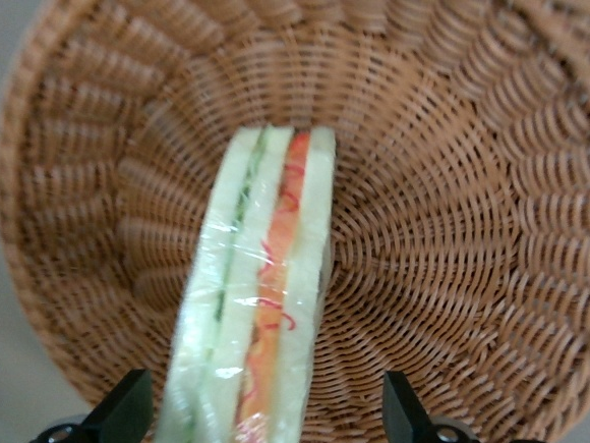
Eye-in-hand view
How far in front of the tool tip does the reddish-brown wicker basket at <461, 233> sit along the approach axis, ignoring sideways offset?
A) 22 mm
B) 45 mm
B
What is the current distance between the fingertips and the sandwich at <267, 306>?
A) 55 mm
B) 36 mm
B
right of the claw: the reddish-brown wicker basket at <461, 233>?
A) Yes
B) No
A
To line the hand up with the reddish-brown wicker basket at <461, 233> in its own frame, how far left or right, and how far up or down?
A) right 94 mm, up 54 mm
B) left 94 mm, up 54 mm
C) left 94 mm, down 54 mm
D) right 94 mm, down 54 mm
A
